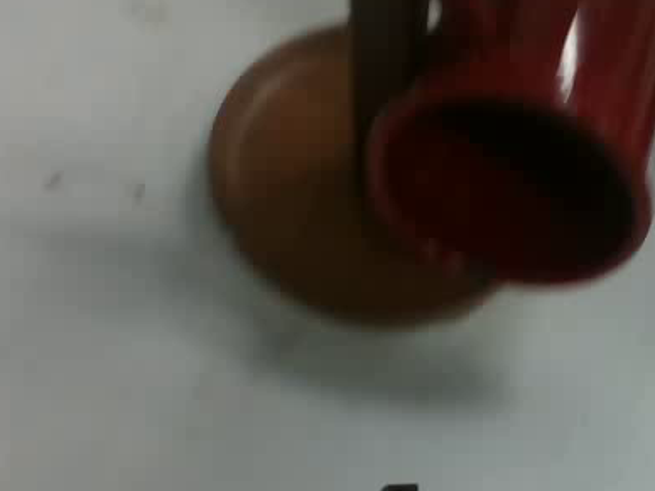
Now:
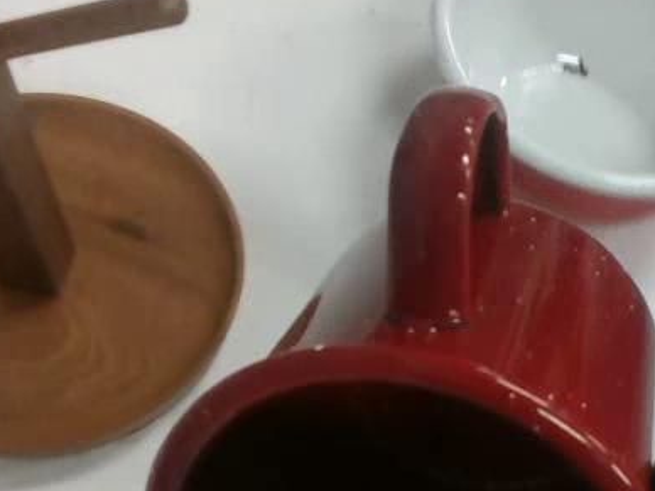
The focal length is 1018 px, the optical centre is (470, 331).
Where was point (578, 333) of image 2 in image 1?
moved
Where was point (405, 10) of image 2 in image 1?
out of view
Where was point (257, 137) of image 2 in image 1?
hidden
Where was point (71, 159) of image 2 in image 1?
hidden
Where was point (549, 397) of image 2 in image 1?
moved
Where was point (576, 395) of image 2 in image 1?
moved
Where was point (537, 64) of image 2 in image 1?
out of view
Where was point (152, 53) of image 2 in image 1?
out of view
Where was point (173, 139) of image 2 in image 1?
hidden
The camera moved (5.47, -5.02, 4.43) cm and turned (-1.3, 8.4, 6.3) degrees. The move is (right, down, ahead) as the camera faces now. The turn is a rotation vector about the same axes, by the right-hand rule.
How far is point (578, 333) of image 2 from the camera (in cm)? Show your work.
In image 1: it moved, so can't triangulate
Depth ≈ 16.0 cm
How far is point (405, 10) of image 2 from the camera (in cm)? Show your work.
In image 1: out of view, so can't triangulate
Depth ≈ 49.5 cm
